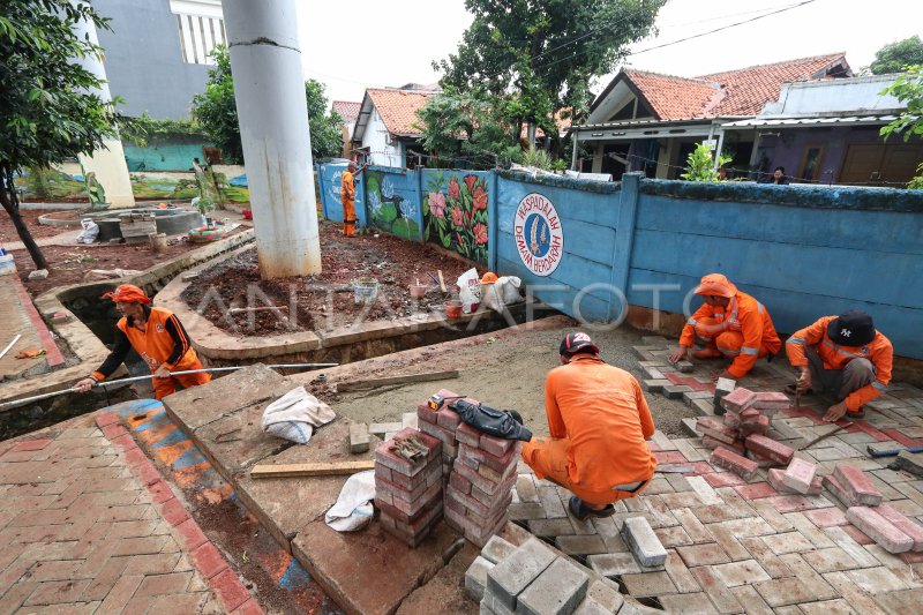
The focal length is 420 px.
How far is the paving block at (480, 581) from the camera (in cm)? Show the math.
Edge pixels: (483, 557), (470, 597)
Physical span ≈ 18.9 cm
Span in the image = √((483 - 470)² + (597 - 557)²) = 42 px
Depth = focal length · physical span / span in the image = 420 · 18.9 / 42 = 189.0 cm
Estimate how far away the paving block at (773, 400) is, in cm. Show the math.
Edge pixels: (753, 401), (790, 402)
Physical span ≈ 27.4 cm
Span in the image = √((790 - 753)² + (402 - 401)²) = 37 px
Depth = focal length · physical span / span in the image = 420 · 27.4 / 37 = 311.0 cm
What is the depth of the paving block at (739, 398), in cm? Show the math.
Edge pixels: (726, 410), (752, 391)
Physical span ≈ 23.6 cm
Span in the image = √((752 - 726)² + (410 - 391)²) = 32 px
Depth = focal length · physical span / span in the image = 420 · 23.6 / 32 = 309.8 cm
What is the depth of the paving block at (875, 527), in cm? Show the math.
Edge pixels: (849, 507), (908, 551)
Physical span ≈ 41.4 cm
Span in the image = √((908 - 849)² + (551 - 507)²) = 74 px
Depth = focal length · physical span / span in the image = 420 · 41.4 / 74 = 235.0 cm
